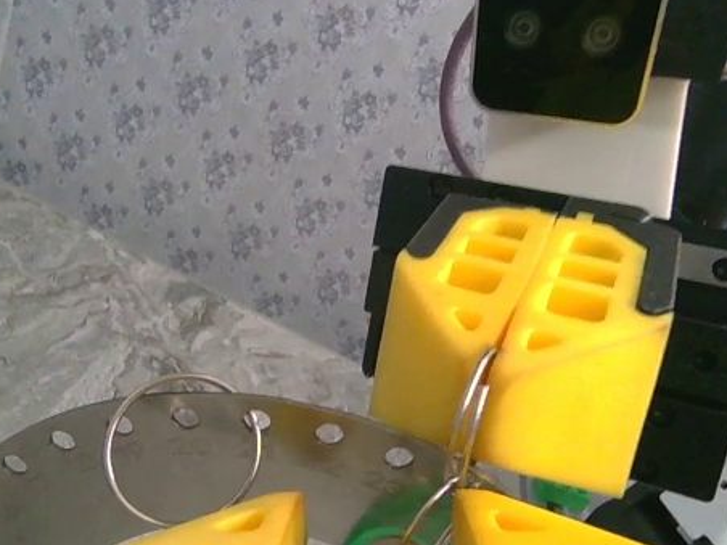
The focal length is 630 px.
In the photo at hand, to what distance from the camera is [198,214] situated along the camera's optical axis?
743 mm

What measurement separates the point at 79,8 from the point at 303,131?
0.28 m

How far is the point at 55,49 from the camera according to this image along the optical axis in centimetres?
70.6

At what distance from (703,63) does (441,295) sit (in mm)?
94

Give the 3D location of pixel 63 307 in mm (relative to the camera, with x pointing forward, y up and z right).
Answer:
(549, -31, -261)

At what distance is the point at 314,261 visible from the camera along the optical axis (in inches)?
28.99

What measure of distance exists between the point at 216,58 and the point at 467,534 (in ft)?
2.22

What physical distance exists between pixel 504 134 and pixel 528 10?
0.109 ft

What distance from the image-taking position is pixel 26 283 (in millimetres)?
555

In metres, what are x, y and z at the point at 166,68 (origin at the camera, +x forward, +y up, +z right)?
(0.692, 0.222, -0.215)

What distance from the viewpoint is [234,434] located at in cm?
10.0

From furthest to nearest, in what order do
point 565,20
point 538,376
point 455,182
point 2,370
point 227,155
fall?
1. point 227,155
2. point 2,370
3. point 455,182
4. point 565,20
5. point 538,376

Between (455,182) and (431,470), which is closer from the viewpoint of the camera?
(431,470)

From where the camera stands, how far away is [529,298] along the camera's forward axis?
0.11m

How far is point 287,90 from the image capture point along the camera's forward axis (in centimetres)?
67.8

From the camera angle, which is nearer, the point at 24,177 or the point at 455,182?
the point at 455,182

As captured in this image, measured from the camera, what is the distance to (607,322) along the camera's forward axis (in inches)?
4.13

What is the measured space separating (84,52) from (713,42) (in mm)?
705

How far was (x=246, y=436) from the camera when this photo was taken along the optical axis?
0.10 metres

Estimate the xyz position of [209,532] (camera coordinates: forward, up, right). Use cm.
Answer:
(7.5, -3.1, -1.9)

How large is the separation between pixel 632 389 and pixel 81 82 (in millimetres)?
749

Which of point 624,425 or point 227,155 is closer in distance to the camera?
point 624,425

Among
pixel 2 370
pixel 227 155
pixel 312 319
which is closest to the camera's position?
pixel 2 370
